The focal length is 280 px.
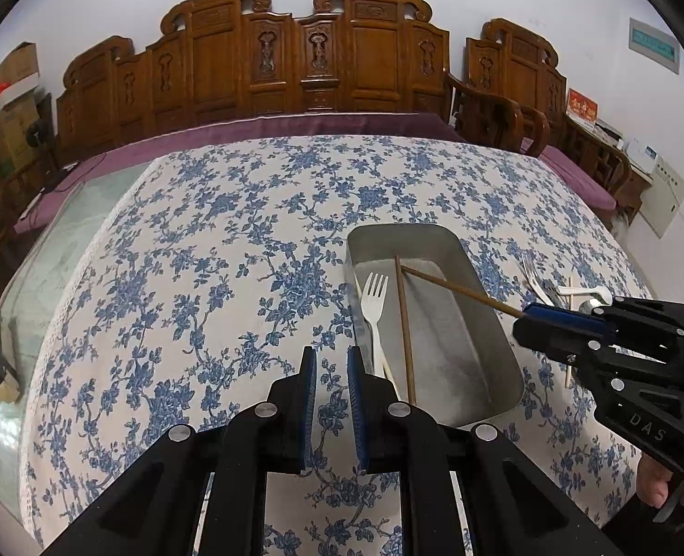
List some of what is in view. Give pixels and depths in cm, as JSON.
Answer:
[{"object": "brown chopstick", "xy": [405, 330], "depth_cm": 27.1}, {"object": "metal tray", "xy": [425, 229], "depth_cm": 30.1}, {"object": "white plastic fork", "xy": [374, 304], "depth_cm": 27.6}]

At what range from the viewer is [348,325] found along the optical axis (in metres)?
0.275

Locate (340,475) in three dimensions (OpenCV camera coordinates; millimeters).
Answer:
(0, 154, 182)

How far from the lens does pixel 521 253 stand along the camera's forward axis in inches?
14.17

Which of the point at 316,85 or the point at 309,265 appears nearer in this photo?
the point at 309,265

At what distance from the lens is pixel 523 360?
0.251 m

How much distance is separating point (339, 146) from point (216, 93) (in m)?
0.875

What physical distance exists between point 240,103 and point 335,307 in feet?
3.811

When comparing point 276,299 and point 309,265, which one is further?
point 309,265

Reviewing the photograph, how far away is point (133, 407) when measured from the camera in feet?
0.647

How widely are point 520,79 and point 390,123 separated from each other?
2.848 ft

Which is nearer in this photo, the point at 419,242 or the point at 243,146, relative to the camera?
the point at 419,242

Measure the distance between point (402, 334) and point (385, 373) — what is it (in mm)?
47

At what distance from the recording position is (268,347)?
0.836 feet

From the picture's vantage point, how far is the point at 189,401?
0.695ft

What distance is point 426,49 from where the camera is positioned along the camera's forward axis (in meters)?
0.934

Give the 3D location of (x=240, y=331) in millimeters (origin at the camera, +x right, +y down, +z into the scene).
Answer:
(-100, 52, 265)

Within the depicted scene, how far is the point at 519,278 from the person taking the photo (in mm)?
327
